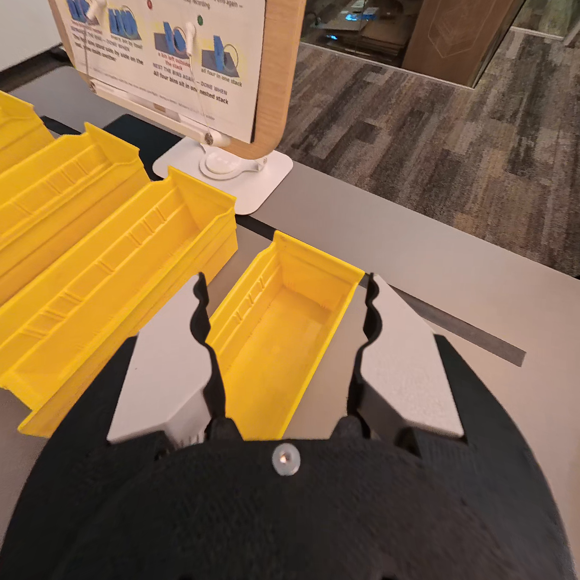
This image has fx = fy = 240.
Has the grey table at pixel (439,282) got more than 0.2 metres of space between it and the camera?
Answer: yes
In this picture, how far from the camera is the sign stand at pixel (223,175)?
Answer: around 0.435 metres
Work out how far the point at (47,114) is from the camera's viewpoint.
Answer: around 0.514 metres
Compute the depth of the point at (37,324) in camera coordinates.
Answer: around 0.252 metres
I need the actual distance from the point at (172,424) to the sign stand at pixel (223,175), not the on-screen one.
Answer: around 0.452 metres
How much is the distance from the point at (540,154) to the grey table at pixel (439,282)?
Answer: around 2.010 metres
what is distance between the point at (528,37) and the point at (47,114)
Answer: around 3.812 metres
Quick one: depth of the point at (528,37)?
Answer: around 2.268 metres
